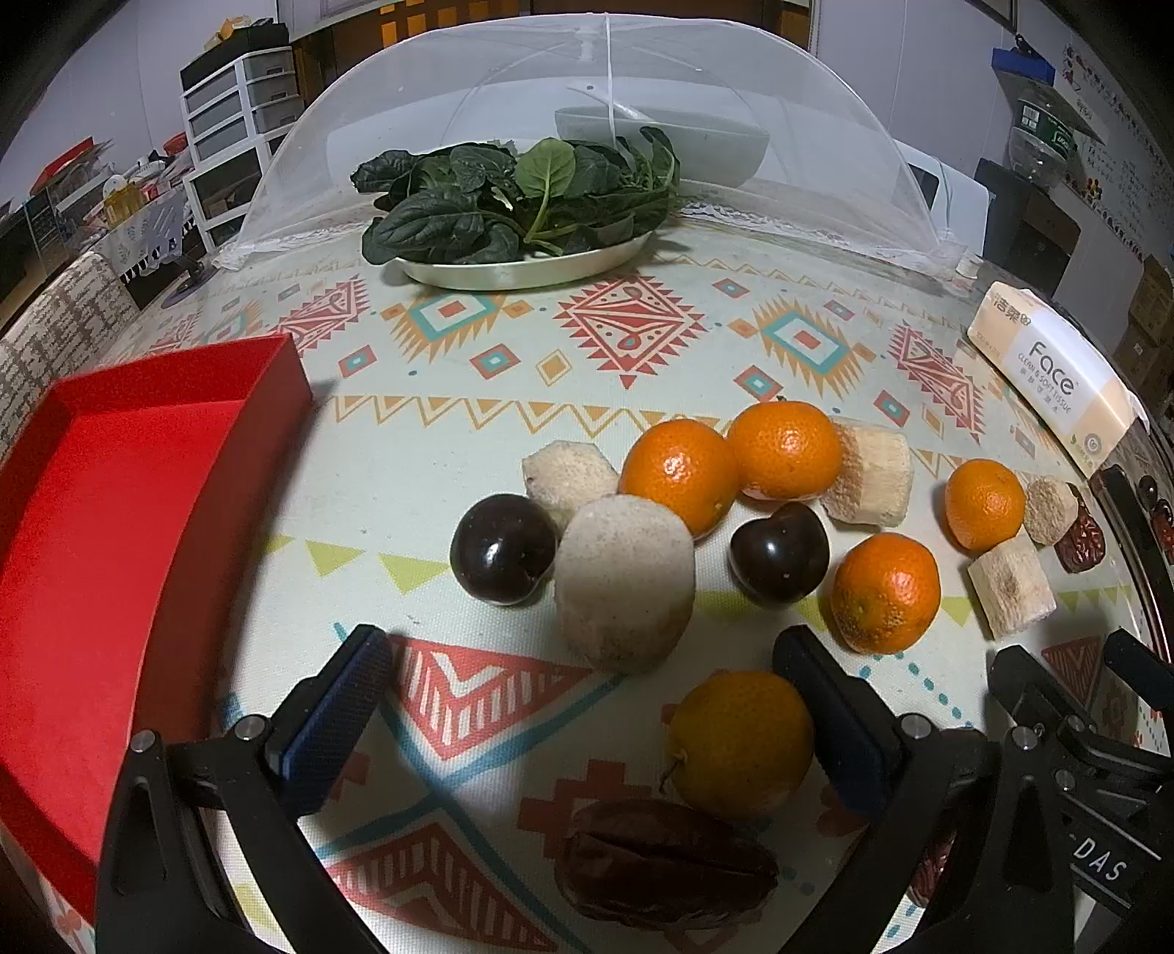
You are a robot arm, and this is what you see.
Considering only the image's vertical axis, the way the dark brown wrinkled date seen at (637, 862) lies from the dark glossy plum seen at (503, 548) is down.
the dark glossy plum is the destination; in depth from the camera, the dark brown wrinkled date goes farther
